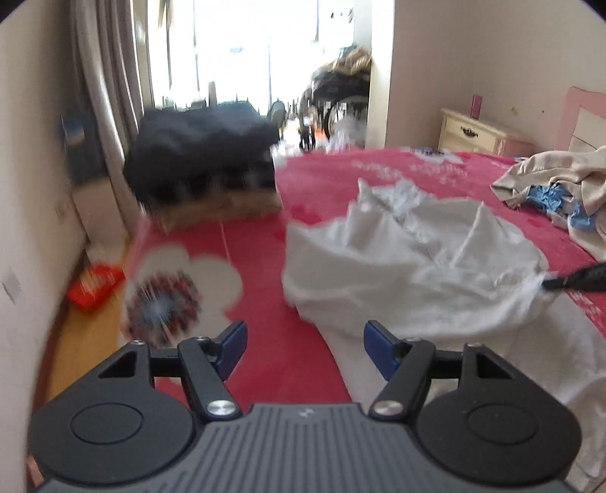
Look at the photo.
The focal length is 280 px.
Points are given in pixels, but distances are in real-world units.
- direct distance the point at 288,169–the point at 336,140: 150.8cm.
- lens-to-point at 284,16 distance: 230.6cm.
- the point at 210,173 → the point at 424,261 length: 37.4cm.
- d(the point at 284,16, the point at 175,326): 344.4cm.
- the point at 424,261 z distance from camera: 41.2cm.
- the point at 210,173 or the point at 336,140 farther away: The point at 336,140.
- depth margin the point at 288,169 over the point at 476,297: 33.3cm.
